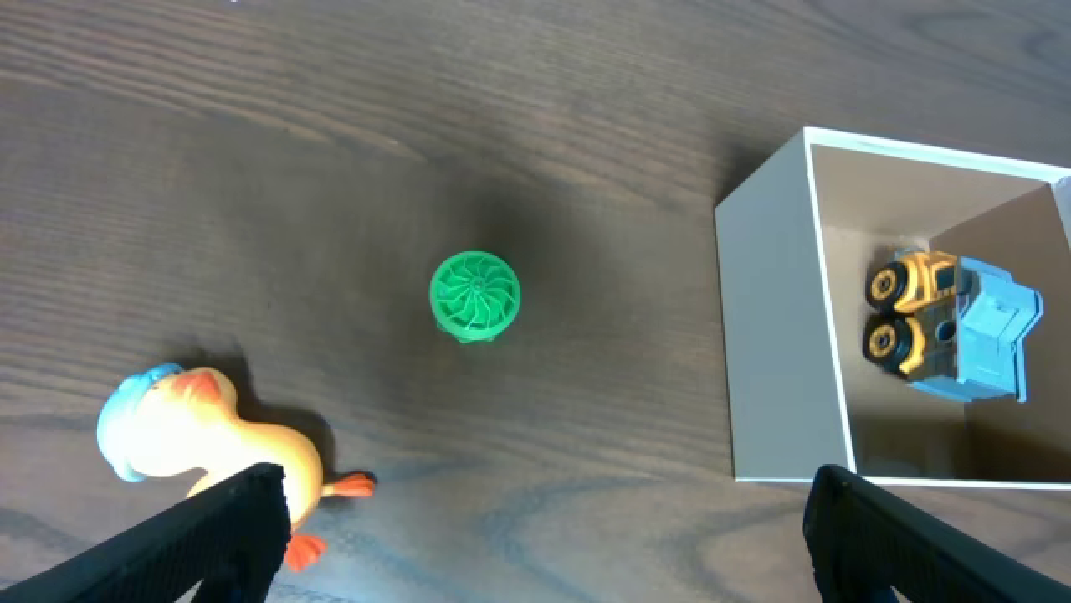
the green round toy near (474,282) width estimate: 5.0 cm.
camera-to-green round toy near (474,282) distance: 30.6 cm.
